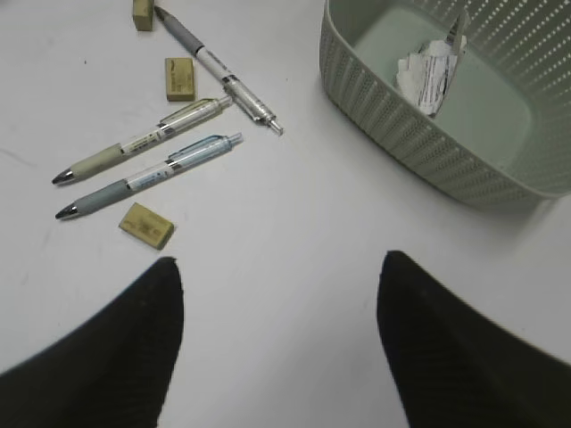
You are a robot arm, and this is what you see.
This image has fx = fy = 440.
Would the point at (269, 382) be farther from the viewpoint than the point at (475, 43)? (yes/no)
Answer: No
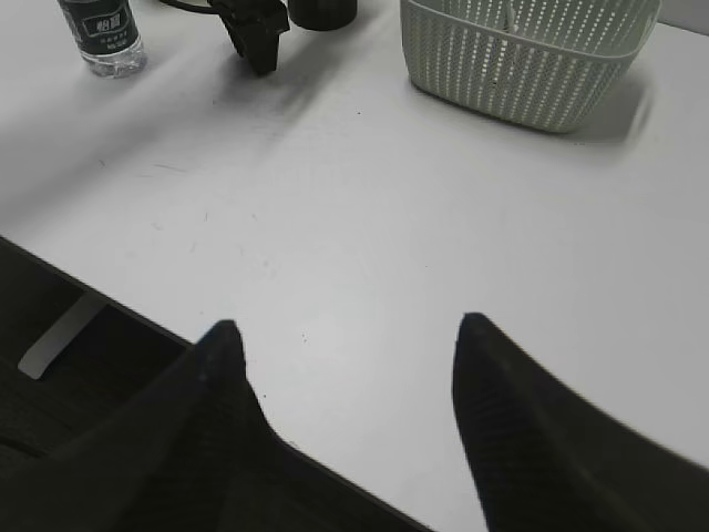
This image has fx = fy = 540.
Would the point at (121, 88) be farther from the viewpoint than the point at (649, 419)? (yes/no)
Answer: Yes
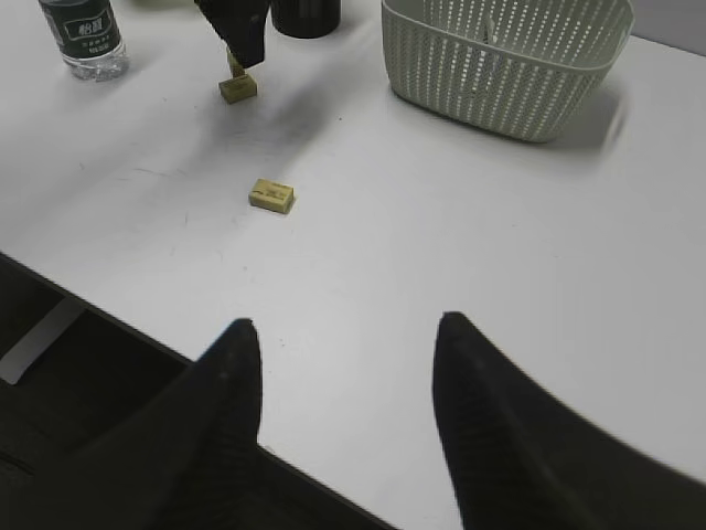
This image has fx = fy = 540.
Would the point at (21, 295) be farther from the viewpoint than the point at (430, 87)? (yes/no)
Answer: Yes
